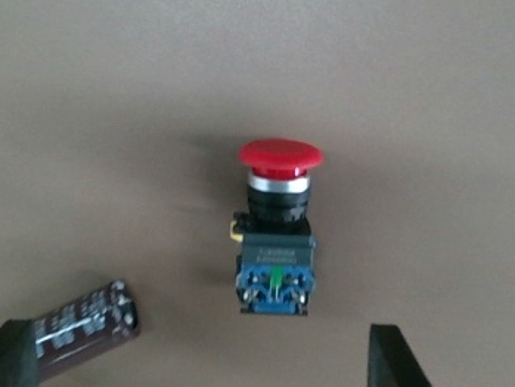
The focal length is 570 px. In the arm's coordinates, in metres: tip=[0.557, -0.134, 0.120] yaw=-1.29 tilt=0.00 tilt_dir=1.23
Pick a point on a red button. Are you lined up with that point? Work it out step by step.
Red button: pixel (281, 217)
Spot straight below the gripper: (222, 220)
Gap right in the picture ≈ 0.028 m
Gap up in the picture ≈ 0.007 m
Picture right, in the arm's axes = (cos(yaw), sin(yaw)) = (cos(-1.29), sin(-1.29)) = (0.277, -0.961)
Picture up, in the arm's axes = (-sin(yaw), cos(yaw)) = (0.961, 0.277)
Move = gap right × picture right + gap up × picture up = 0.028 × (0.277, -0.961) + 0.007 × (0.961, 0.277) = (0.014, -0.025) m
Target = tip + move = (0.557, -0.134) + (0.014, -0.025) = (0.571, -0.159) m
Distance to move = √(0.014² + (-0.025)²) = 0.029 m
Lined up (within 0.02 m)? 0.029 ≥ 0.02, so no
